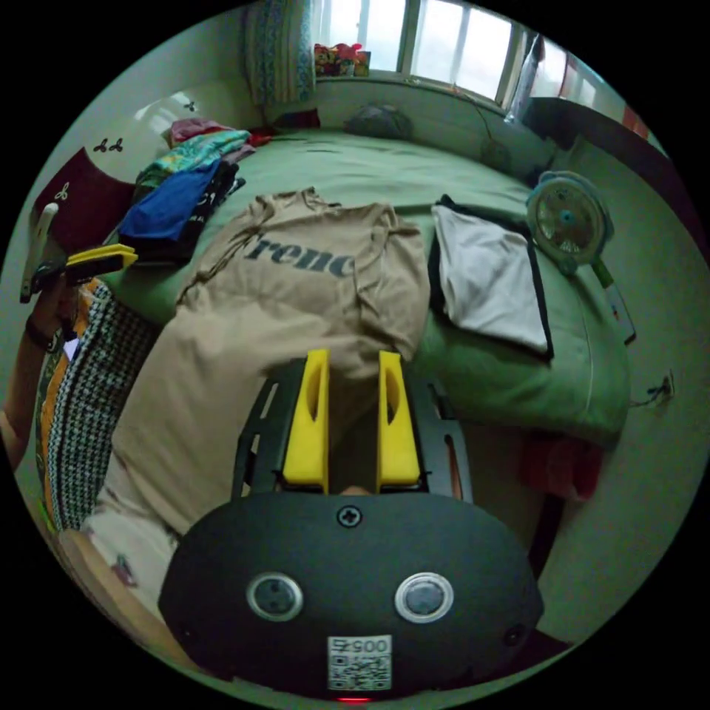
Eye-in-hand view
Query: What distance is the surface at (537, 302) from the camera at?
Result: about 33 cm
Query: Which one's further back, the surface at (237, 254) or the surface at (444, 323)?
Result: the surface at (237, 254)
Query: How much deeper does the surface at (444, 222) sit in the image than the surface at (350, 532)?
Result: about 31 cm
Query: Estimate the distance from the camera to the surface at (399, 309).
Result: about 32 cm
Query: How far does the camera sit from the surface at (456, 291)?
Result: about 28 cm
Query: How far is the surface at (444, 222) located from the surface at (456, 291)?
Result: about 19 cm
